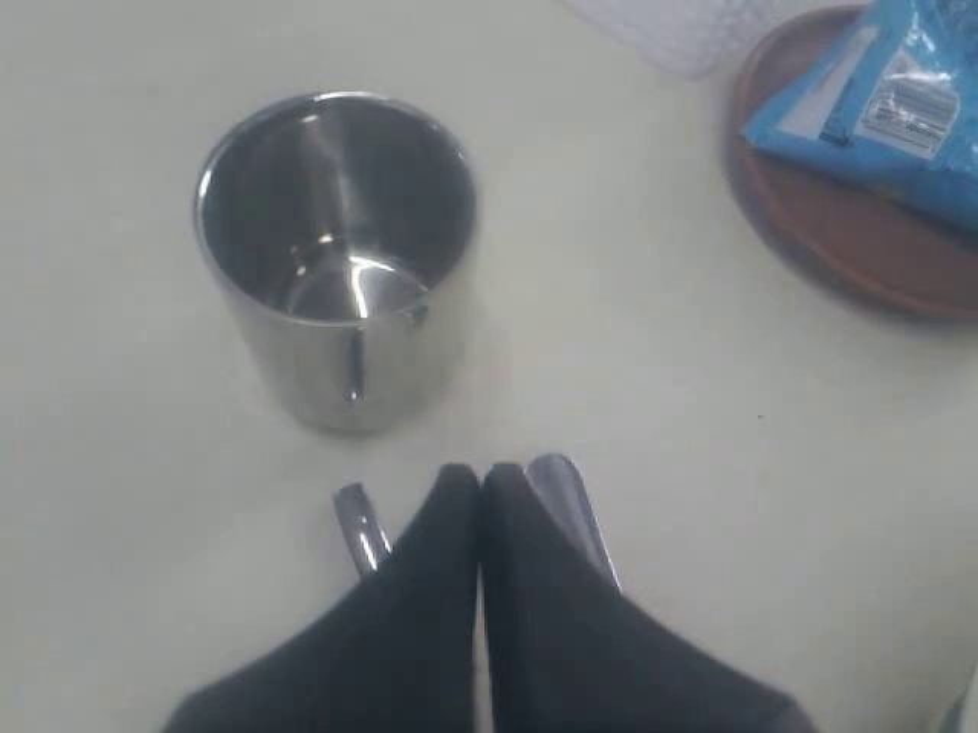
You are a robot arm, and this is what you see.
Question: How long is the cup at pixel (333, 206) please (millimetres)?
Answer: 93 millimetres

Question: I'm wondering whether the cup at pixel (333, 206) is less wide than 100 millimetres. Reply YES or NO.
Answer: YES

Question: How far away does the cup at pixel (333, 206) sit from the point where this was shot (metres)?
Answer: 0.217 metres

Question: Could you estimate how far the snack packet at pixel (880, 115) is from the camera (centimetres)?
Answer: 26.3 centimetres

